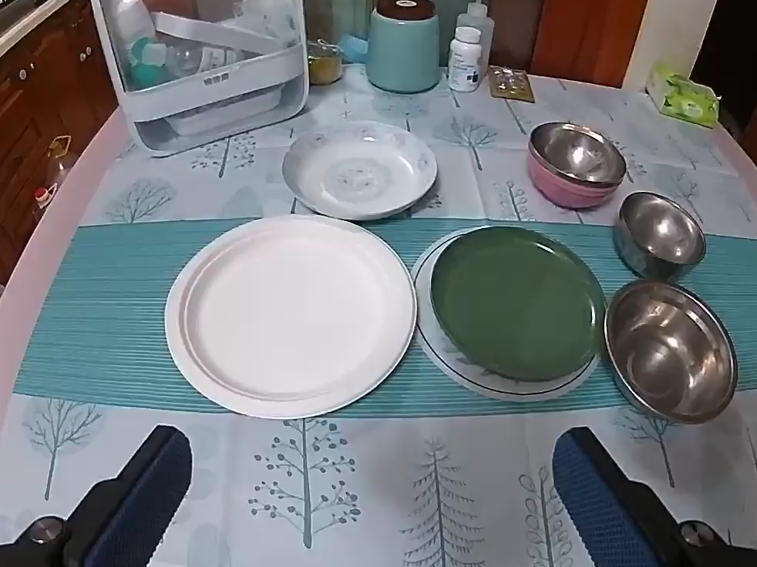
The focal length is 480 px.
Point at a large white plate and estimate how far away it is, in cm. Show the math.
Location: (291, 314)
Edge pixels: (164, 317), (416, 317)
Span in the image = 416 - 164 = 252 px
Real span ≈ 23.0 cm
Distance from the camera = focal length × real span / span in the image = 480 × 23.0 / 252 = 43.8 cm
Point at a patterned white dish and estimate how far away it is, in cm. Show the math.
Location: (361, 168)
Edge pixels: (281, 171), (438, 171)
Span in the image = 438 - 281 = 157 px
Real span ≈ 18.2 cm
Distance from the camera = focal length × real span / span in the image = 480 × 18.2 / 157 = 55.6 cm
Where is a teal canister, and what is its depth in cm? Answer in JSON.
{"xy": [405, 43], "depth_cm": 61.0}
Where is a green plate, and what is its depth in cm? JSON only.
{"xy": [517, 303], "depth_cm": 44.5}
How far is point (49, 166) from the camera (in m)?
1.392
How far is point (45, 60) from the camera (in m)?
1.275
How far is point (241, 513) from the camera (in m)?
0.331
